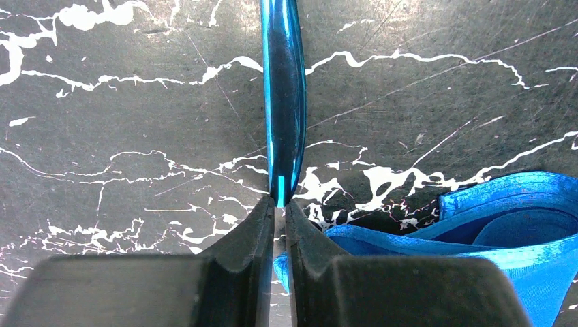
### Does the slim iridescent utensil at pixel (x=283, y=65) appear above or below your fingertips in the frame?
above

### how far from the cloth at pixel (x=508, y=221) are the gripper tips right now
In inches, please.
4.7 in

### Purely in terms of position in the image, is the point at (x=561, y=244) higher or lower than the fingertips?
lower

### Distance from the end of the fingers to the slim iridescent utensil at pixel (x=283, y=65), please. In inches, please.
2.6 in

